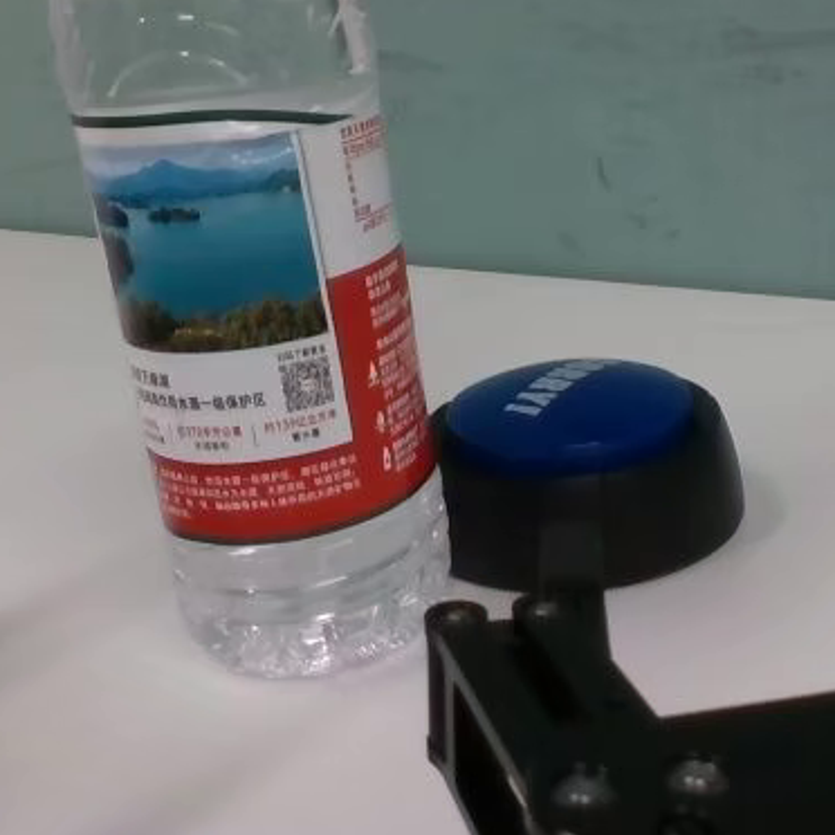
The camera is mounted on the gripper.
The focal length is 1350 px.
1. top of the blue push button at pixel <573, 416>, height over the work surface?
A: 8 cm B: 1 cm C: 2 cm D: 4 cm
D: 4 cm
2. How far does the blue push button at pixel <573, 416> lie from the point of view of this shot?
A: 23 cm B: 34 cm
B: 34 cm
